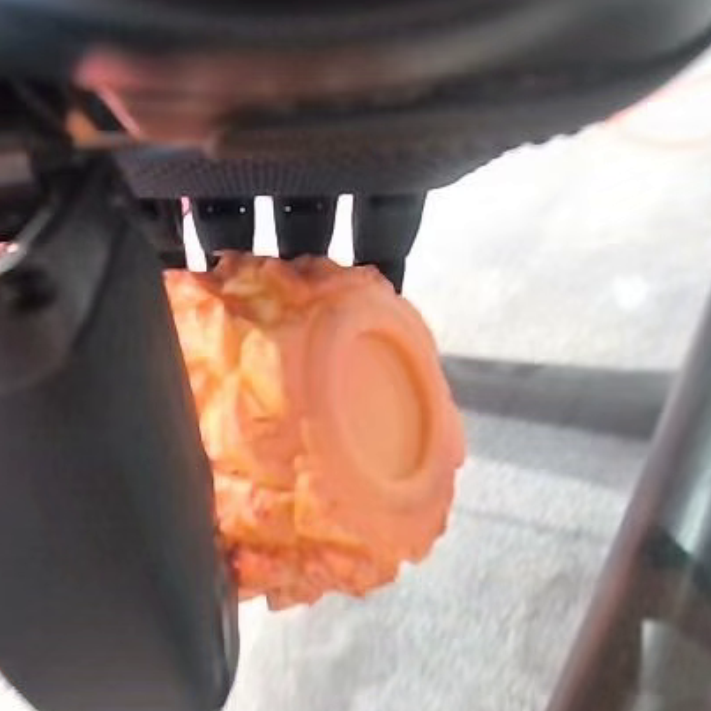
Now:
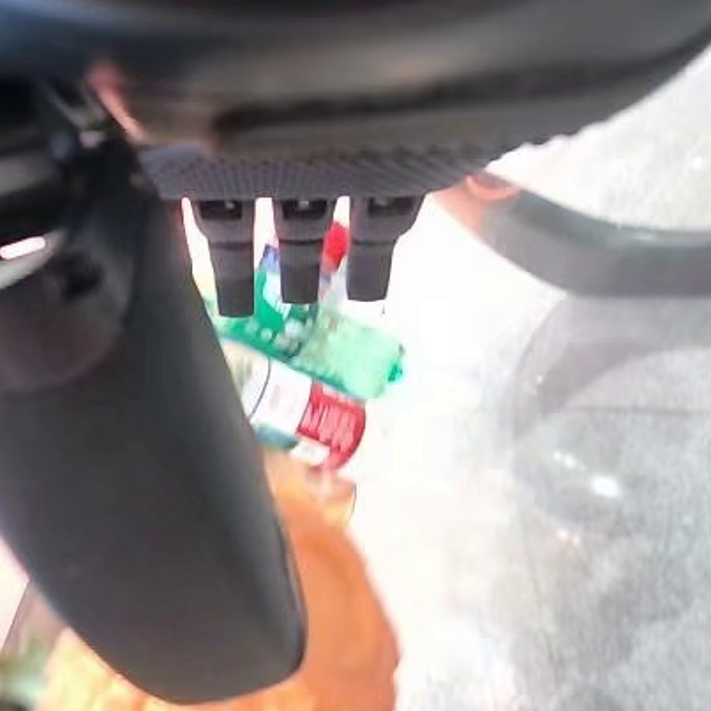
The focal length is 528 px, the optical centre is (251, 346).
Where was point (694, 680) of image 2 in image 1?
out of view
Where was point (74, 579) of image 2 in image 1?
on the gripper
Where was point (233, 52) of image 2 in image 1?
on the gripper
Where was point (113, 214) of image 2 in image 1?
on the gripper
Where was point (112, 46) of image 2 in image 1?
on the gripper
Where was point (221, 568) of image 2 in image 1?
on the gripper
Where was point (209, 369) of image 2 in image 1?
on the gripper
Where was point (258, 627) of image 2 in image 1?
on the gripper
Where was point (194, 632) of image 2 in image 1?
on the gripper
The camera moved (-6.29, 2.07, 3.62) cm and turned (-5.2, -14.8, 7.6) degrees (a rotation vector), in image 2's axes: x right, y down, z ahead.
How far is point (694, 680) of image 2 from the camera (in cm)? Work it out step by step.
Same point in image 1: out of view, so can't triangulate
Estimated depth ≈ 40.7 cm
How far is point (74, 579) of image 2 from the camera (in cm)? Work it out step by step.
Same point in image 1: it moves with the camera, so can't triangulate
Estimated depth ≈ 6.3 cm
